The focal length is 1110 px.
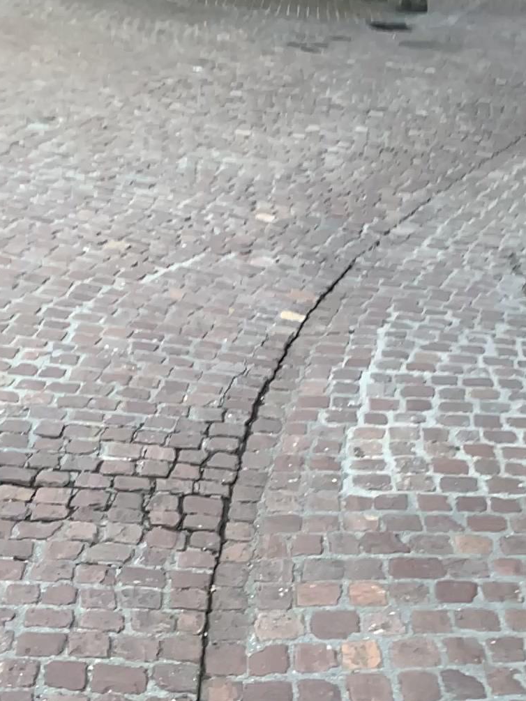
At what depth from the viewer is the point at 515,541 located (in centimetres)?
272

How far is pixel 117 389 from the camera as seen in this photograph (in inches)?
140

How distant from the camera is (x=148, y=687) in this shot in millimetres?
2208

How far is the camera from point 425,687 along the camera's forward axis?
220 cm

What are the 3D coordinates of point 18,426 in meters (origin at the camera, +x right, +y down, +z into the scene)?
(-0.71, 0.22, 3.27)

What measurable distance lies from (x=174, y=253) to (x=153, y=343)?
3.21ft

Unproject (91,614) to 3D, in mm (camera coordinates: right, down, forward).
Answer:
(-377, 580, 2426)

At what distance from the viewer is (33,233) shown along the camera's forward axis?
4.91m

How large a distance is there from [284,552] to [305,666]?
0.45 metres

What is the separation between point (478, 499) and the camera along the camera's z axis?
9.59 ft

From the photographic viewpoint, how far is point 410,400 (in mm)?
3557

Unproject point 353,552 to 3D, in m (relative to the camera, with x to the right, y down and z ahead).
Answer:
(0.22, 0.49, 2.69)

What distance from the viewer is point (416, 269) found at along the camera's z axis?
16.0 ft

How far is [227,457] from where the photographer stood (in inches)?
125
